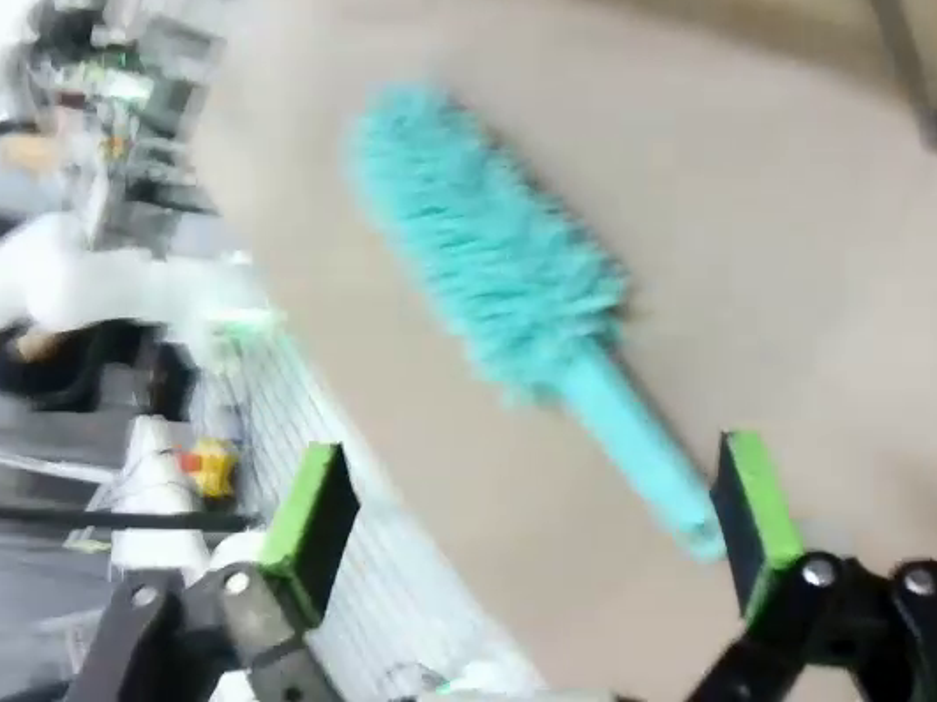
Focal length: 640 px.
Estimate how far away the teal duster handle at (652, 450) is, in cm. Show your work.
Real size: about 3.4 cm
Edges: (623, 473), (672, 436)
Size in pixels = sqrt((672 - 623)^2 + (473 - 436)^2) = 61 px
Depth = focal length * real size / size in pixels = 640 * 3.4 / 61 = 35.7 cm
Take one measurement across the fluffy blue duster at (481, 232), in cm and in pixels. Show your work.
Real size: about 10.5 cm
Edges: (425, 289), (530, 184)
Size in pixels = sqrt((530 - 425)^2 + (289 - 184)^2) = 148 px
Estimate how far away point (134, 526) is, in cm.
61.7
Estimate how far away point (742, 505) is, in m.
0.110
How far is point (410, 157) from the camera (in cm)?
47.2
